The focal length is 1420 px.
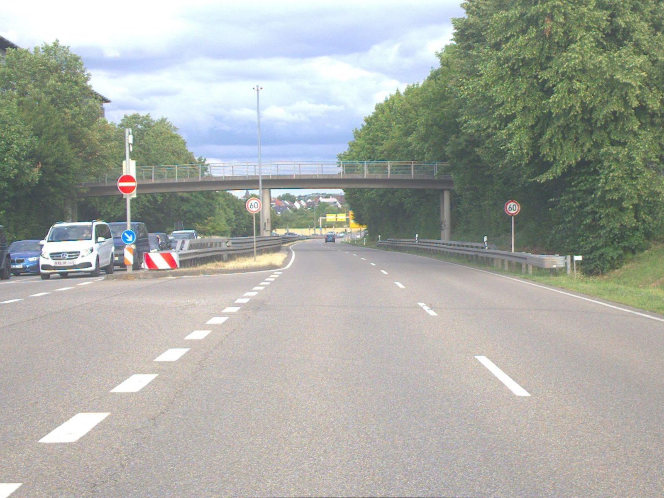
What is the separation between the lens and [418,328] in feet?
69.9

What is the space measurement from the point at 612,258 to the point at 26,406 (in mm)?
37800

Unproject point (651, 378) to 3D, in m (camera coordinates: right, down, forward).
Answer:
(3.26, 1.32, 14.49)

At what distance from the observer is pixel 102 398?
41.4ft

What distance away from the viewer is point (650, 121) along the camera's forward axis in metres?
46.0

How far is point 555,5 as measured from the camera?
46210mm

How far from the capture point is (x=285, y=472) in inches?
346

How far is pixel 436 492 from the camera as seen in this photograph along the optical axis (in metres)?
8.23

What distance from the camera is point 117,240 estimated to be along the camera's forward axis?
49524 mm

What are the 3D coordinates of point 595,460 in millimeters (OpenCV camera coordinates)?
(1740, 1384, 9363)

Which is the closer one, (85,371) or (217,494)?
(217,494)

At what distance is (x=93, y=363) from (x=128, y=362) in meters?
0.39

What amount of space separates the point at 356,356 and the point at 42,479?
8.39 meters

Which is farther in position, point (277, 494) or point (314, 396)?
point (314, 396)

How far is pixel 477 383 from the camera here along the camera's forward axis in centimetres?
1410

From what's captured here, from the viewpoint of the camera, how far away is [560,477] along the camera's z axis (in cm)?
876

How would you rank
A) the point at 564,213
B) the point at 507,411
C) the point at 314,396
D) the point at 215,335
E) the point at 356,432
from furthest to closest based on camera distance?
the point at 564,213
the point at 215,335
the point at 314,396
the point at 507,411
the point at 356,432

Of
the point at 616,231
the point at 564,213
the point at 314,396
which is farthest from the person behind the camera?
the point at 564,213

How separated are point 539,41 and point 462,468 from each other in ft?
128

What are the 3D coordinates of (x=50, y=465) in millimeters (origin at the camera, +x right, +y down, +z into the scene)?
(-1792, 1369, 9079)

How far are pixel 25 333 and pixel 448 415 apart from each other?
410 inches

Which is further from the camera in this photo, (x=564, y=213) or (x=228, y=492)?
(x=564, y=213)

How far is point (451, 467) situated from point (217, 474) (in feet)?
4.93
